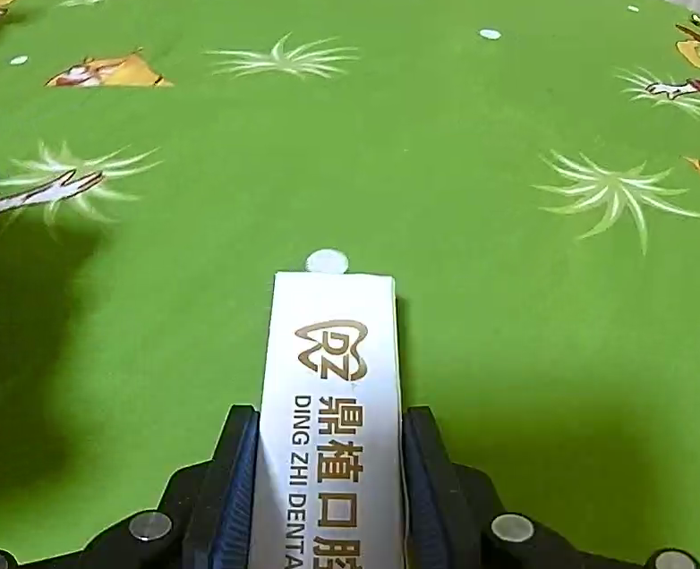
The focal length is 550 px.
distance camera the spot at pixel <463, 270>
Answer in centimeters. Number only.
17.0

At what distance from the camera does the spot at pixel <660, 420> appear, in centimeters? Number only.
13.7

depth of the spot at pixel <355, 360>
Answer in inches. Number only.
4.9

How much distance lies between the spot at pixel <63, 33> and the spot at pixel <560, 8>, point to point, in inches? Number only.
13.1

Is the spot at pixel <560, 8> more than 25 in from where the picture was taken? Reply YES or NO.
NO

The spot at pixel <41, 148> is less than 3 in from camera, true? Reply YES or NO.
NO

